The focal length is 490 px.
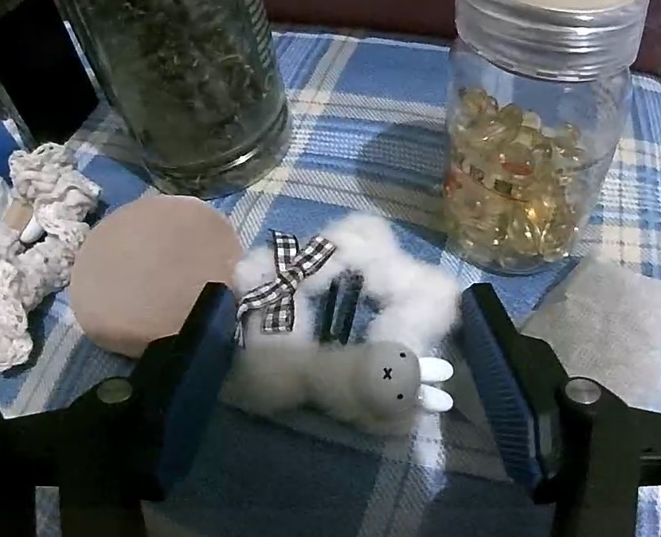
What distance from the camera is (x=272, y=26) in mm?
208

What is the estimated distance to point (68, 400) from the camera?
12.3 centimetres

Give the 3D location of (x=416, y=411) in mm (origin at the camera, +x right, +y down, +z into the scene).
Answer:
(19, 33, 108)

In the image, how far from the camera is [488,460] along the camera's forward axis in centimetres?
10.3

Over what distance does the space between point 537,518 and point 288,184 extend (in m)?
0.121

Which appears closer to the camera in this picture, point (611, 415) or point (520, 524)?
point (611, 415)

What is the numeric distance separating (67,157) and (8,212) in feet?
0.103

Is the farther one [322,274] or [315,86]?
[315,86]

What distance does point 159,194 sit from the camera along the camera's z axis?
164 millimetres

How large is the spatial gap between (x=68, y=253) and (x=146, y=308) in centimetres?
3.7

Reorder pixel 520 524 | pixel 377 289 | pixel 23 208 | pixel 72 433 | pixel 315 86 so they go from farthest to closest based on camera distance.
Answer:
pixel 315 86 > pixel 23 208 > pixel 377 289 > pixel 520 524 > pixel 72 433

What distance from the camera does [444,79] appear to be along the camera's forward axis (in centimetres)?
17.3

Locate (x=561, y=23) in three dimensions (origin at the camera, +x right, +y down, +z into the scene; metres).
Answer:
(0.039, -0.040, 0.069)

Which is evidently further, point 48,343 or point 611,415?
point 48,343

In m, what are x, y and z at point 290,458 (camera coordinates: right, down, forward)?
(-0.010, 0.046, 0.111)

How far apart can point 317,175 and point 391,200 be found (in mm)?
26

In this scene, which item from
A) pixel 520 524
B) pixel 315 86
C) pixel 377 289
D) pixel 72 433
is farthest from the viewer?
pixel 315 86

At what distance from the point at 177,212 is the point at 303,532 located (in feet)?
0.324

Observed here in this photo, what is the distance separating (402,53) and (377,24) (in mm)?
21

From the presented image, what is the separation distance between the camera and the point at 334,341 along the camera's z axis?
11.4 centimetres

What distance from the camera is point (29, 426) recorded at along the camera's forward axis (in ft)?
0.241

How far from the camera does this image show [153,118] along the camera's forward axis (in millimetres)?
130

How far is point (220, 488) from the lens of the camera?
0.354ft
